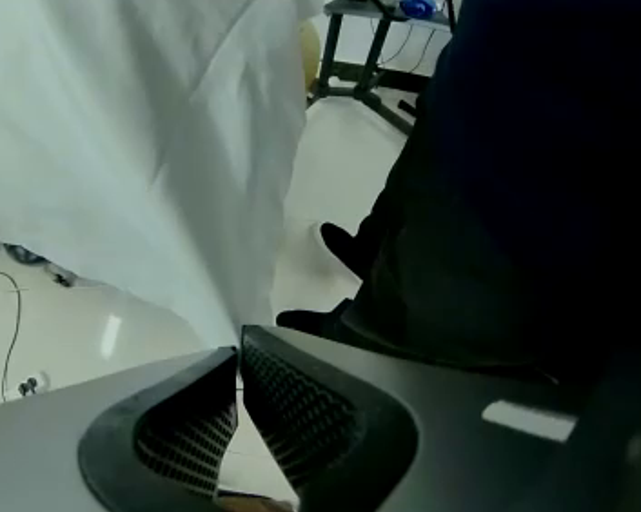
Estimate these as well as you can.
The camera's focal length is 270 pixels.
Checking: how far is the spot at pixel (264, 451) from my camera right now, in metres? Format: JSON
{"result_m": 0.753}

Depth to the spot at pixel (331, 124), please. Use metres. Format: JSON
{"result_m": 1.198}

Check whether the distance from the camera to the spot at pixel (367, 167) exceeds 2 m. Format: JSON
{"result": false}

Tell me the distance from the viewpoint to the spot at pixel (336, 135). Use metres. Format: JSON
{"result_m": 1.187}

Pick the farther one: the spot at pixel (369, 57) or the spot at pixel (20, 333). Format: JSON
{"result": "spot at pixel (369, 57)"}

Camera-to-spot at pixel (329, 175) range, in metres? Format: JSON
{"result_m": 1.119}

